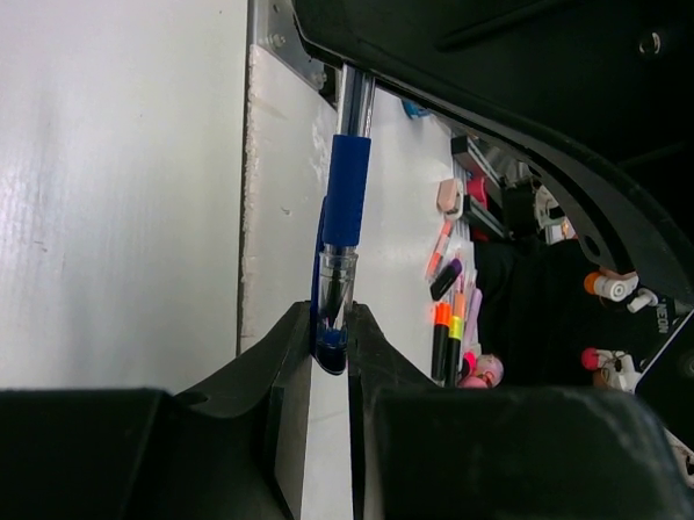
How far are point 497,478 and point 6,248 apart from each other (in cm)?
22.4

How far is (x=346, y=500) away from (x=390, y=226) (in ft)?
0.956

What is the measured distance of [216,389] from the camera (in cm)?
7.9

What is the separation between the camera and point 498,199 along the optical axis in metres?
1.028

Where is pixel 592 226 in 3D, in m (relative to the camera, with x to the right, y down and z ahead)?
(0.071, -0.010, 0.131)

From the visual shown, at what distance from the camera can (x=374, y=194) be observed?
19.89 inches

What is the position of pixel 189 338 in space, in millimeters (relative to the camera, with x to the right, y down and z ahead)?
(-93, 46, 270)

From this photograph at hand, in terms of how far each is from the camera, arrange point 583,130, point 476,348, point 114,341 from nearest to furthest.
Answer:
point 583,130, point 114,341, point 476,348

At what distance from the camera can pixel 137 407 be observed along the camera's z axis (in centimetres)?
3.5

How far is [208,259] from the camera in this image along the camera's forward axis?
0.945ft

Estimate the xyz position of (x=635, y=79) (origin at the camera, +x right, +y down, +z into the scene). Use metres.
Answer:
(0.064, -0.040, 0.100)

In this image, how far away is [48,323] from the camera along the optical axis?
0.202 meters

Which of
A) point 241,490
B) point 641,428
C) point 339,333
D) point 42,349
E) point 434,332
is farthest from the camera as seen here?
point 434,332

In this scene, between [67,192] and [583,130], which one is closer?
[583,130]

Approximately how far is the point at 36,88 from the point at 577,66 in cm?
22.4

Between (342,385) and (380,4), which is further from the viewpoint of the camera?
(342,385)

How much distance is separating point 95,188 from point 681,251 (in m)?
0.241

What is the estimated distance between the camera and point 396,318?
1.727 ft

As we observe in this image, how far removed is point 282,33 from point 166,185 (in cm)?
18.3

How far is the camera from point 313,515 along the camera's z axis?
353 mm

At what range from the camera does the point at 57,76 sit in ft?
0.708

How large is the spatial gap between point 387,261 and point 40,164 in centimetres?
36.6

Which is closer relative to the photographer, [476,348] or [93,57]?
[93,57]
